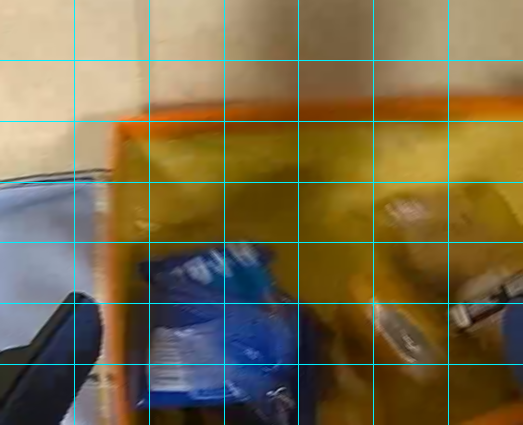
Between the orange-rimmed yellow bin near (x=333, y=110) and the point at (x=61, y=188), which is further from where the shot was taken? the point at (x=61, y=188)
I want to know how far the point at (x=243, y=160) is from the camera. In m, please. 0.330 m
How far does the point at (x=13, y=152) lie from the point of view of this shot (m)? 0.341 m
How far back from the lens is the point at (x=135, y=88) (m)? 0.315 m
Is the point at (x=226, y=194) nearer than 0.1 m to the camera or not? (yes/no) no
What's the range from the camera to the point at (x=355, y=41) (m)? 0.307 m
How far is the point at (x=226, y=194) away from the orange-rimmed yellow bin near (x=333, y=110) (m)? 0.098 m
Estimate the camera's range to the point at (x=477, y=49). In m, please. 0.322 m
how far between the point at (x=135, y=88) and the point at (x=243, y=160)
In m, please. 0.089 m
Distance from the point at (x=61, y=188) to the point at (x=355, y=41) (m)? 0.253 m
